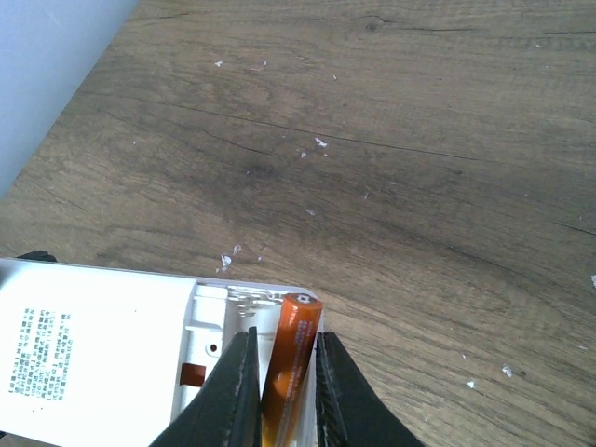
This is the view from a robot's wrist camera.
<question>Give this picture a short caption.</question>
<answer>Gripper with an orange cylinder at a white box</answer>
<question>Measured from the camera, is the point at pixel (291, 354) farther than the surface at (484, 299)? (yes/no)</question>
<answer>No.</answer>
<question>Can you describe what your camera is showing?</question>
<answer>Two black gripper fingers are around an orange cylinder at the open end of a white box on a brown wood-grain surface.</answer>
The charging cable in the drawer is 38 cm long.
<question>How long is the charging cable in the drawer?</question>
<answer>38 cm</answer>
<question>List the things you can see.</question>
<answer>orange cylinder, white box with printed code, black gripper fingers, wooden surface</answer>
